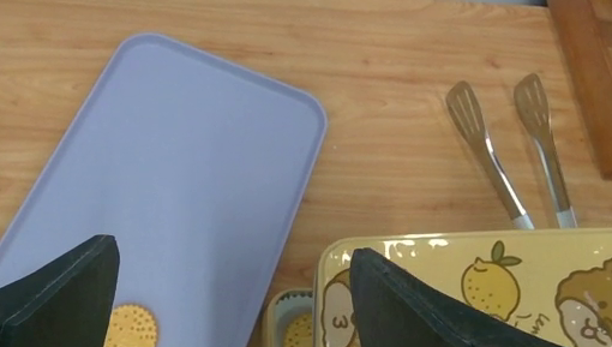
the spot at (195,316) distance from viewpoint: 41.8cm
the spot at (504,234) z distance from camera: 29.7cm
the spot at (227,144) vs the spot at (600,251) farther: the spot at (227,144)
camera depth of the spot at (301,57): 55.7cm
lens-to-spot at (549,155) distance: 56.3cm
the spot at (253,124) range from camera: 50.6cm
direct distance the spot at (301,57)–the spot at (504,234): 32.4cm
